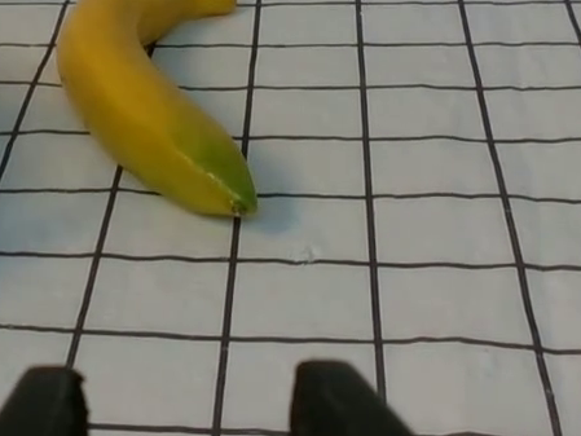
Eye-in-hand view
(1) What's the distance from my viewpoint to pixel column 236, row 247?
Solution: 389mm.
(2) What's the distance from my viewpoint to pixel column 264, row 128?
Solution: 453mm.
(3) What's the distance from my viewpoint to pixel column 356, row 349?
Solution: 346mm.
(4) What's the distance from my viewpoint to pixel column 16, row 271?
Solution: 380mm.
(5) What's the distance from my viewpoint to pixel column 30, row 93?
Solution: 481mm.
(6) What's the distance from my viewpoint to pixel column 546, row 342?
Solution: 349mm.
